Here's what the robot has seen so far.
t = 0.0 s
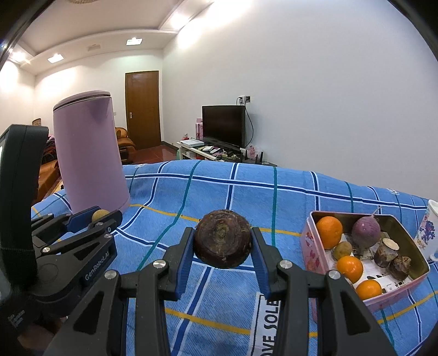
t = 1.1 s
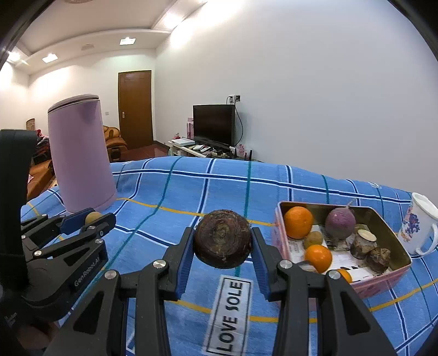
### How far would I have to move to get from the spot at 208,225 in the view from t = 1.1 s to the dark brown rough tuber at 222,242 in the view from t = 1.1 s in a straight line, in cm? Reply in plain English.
The real-world distance between the spot at 208,225 in the view from t = 1.1 s and the dark brown rough tuber at 222,242 in the view from t = 1.1 s is approximately 1.5 cm.

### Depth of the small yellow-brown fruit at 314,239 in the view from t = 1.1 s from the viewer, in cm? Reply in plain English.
The depth of the small yellow-brown fruit at 314,239 in the view from t = 1.1 s is 19.5 cm.

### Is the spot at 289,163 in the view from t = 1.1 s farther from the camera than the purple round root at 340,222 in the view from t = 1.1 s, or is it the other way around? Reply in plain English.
Of the spot at 289,163 in the view from t = 1.1 s and the purple round root at 340,222 in the view from t = 1.1 s, the one sitting further away is the spot at 289,163 in the view from t = 1.1 s.

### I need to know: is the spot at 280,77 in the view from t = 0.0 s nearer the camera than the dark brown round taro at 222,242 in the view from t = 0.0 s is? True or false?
false

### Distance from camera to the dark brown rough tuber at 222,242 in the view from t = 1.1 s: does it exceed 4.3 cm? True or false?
true

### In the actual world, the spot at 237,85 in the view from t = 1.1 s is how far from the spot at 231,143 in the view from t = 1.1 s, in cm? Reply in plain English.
The distance separating the spot at 237,85 in the view from t = 1.1 s and the spot at 231,143 in the view from t = 1.1 s is roughly 66.7 cm.

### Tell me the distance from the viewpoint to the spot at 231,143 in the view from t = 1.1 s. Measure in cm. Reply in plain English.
Looking through the camera, the spot at 231,143 in the view from t = 1.1 s is about 169.6 cm away.

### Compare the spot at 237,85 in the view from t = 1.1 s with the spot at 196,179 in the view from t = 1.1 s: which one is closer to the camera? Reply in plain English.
Weighing the spot at 237,85 in the view from t = 1.1 s against the spot at 196,179 in the view from t = 1.1 s for camera distance, the nearer is the spot at 196,179 in the view from t = 1.1 s.

